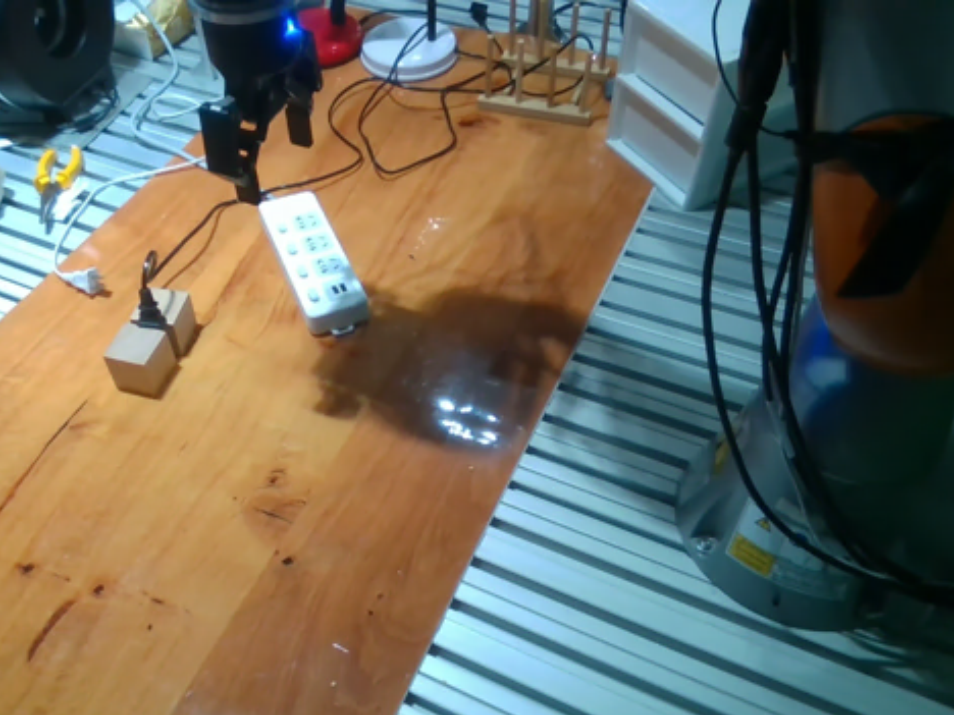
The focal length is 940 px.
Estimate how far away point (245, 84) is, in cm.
73.9
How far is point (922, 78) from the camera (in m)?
0.458
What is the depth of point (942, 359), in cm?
50.0
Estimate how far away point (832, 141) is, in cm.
49.7
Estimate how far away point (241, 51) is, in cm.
71.4
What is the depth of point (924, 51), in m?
0.454
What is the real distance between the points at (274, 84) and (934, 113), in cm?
49.2
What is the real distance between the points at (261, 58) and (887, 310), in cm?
47.3
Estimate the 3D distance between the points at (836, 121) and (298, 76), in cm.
48.8
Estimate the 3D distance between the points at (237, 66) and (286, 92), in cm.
7.5
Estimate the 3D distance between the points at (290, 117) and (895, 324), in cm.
54.1
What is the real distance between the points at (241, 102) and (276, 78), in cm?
4.7
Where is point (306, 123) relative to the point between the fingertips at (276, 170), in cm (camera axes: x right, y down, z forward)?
2.7, -4.3, 0.3
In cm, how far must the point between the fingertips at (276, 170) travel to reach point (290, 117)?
5.1
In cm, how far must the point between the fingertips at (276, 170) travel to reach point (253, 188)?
5.3
